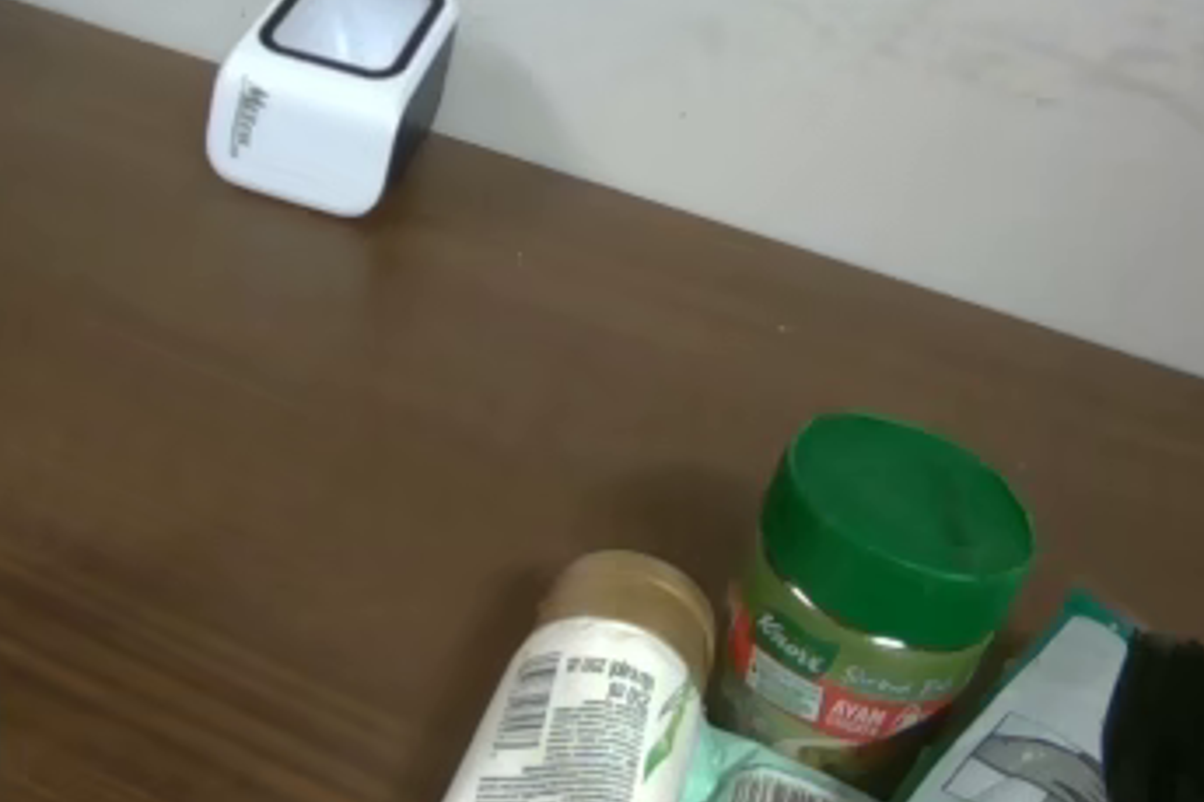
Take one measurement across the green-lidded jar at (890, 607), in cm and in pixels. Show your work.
True size ≈ 5.8 cm
Opposite edges: (760, 547), (982, 651)
Size in the image = √((982 − 760)² + (651 − 547)²) = 245 px
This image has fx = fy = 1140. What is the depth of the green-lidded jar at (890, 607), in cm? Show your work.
Distance = focal length × true size / size in the image = 1140 × 5.8 / 245 = 27.0 cm
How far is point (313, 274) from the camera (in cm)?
49.4
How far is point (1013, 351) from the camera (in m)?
0.573
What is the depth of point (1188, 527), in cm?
46.4
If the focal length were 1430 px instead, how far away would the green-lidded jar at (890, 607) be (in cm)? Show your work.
Distance = focal length × true size / size in the image = 1430 × 5.8 / 245 = 33.9 cm
